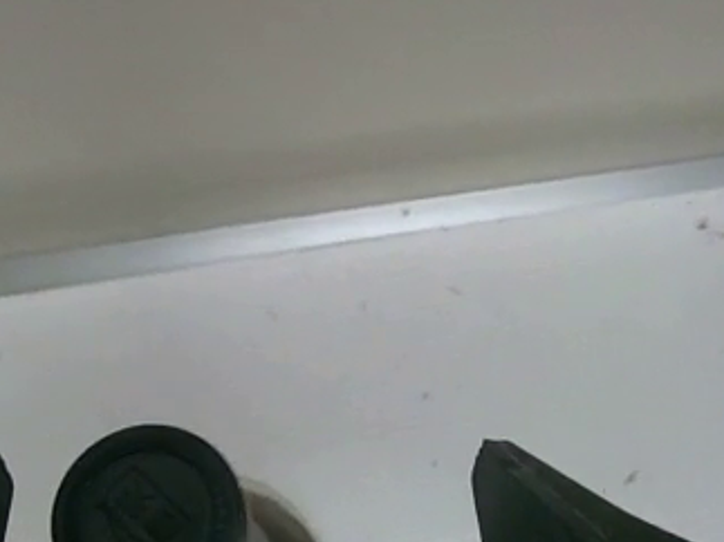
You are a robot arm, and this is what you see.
The range from the camera to the surface at 601,505 is 11.4 centimeters.
Seen from the camera, the surface at 375,88 lies at a depth of 39.9 centimeters.
The range from the camera to the surface at 270,231 is 45.7 centimeters.
The surface at 326,328 and the surface at 601,505 are 31.8 centimeters apart.
